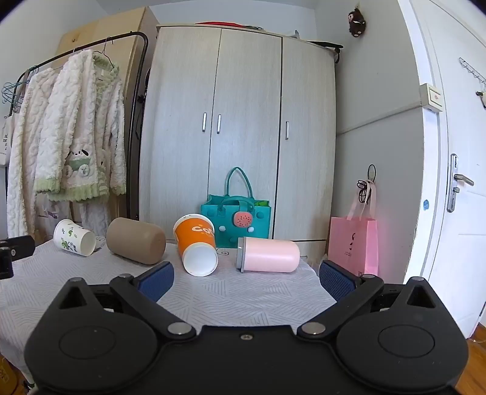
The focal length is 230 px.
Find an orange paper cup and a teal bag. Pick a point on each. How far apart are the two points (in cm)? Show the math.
Orange paper cup: pixel (193, 229), depth ~ 40.7 cm
Teal bag: pixel (235, 217), depth ~ 91.7 cm
Offset in the image plane ~ 5.8 cm
Depth offset = 91.7 - 40.7 = 51.0 cm
Distance = sqrt(offset in the image plane**2 + depth offset**2) = sqrt(5.8**2 + 51.0**2) = 51.3 cm
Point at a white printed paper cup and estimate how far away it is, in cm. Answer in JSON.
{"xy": [71, 238], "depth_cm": 34.2}
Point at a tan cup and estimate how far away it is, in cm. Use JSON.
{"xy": [140, 242], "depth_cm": 36.0}
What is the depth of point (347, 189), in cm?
110.3
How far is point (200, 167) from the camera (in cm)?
107.0
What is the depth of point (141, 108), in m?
1.229
